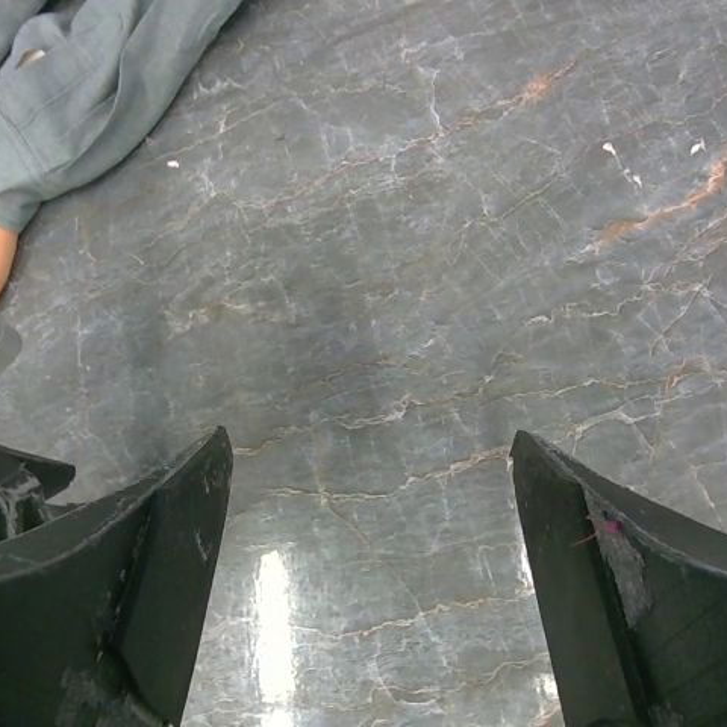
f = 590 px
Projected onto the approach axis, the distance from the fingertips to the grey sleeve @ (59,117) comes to 10 inches.
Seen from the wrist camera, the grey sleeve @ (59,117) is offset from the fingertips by 7 inches left.
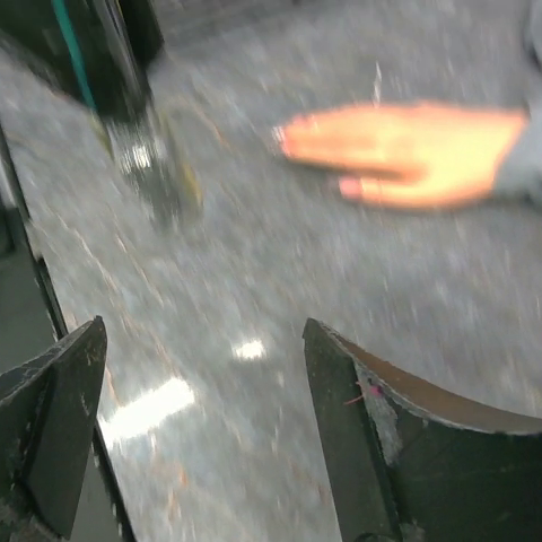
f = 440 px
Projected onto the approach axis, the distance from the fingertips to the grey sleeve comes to 6 inches.
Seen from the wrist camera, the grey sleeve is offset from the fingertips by 8 inches right.
